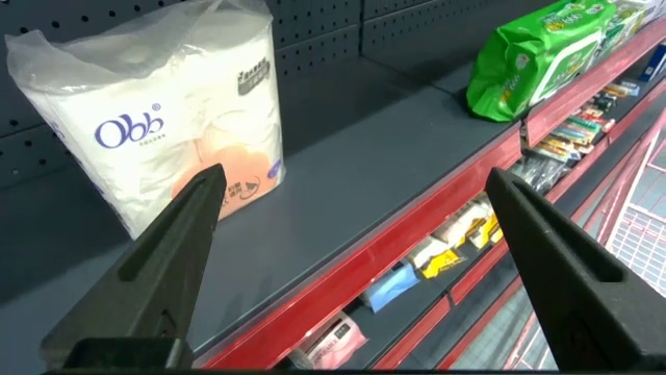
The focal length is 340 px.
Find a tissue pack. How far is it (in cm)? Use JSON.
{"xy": [156, 115], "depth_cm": 23.1}
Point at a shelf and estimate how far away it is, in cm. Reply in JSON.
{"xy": [354, 178], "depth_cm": 36.8}
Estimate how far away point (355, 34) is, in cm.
61.4
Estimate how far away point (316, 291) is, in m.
0.29
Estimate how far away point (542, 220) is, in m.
0.10
